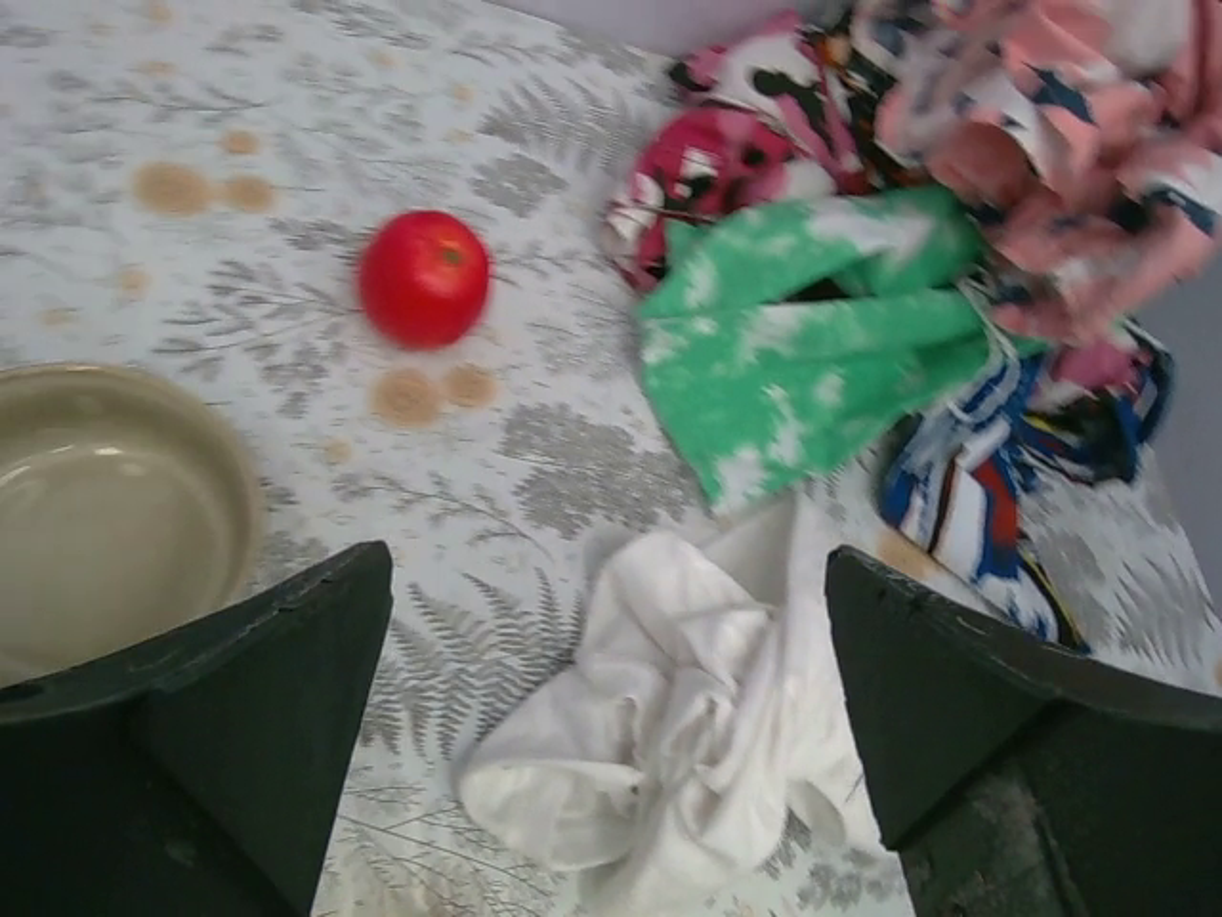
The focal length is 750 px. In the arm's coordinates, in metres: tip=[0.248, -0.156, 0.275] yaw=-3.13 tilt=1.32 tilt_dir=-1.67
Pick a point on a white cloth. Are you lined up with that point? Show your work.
White cloth: at (652, 768)
Spot straight below the gripper: (400, 707)
Offset right in the image ≈ 0.117 m
Offset up in the image ≈ -0.027 m
Image right, in the arm's axes = (cos(yaw), sin(yaw)) = (cos(-3.13), sin(-3.13)) = (-1.000, -0.012)
Image up, in the arm's axes = (-sin(yaw), cos(yaw)) = (0.012, -1.000)
Move = offset right × image right + offset up × image up = 0.117 × (-1.000, -0.012) + (-0.027) × (0.012, -1.000) = (-0.117, 0.026) m
New position = tip + move = (0.248, -0.156) + (-0.117, 0.026) = (0.131, -0.130) m
Length of the move = √((-0.117)² + 0.026²) = 0.120 m
Lined up (within 0.02 m)? 0.120 ≥ 0.02, so no
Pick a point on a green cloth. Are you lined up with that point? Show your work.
Green cloth: at (770, 390)
Spot straight below the gripper: (400, 707)
Offset right in the image ≈ 0.233 m
Offset up in the image ≈ 0.231 m
Image right, in the arm's axes = (cos(yaw), sin(yaw)) = (cos(-3.13), sin(-3.13)) = (-1.000, -0.012)
Image up, in the arm's axes = (-sin(yaw), cos(yaw)) = (0.012, -1.000)
Move = offset right × image right + offset up × image up = 0.233 × (-1.000, -0.012) + 0.231 × (0.012, -1.000) = (-0.230, -0.234) m
New position = tip + move = (0.248, -0.156) + (-0.230, -0.234) = (0.018, -0.390) m
Length of the move = √((-0.230)² + (-0.234)²) = 0.328 m
Lined up (within 0.02 m)? 0.328 ≥ 0.02, so no
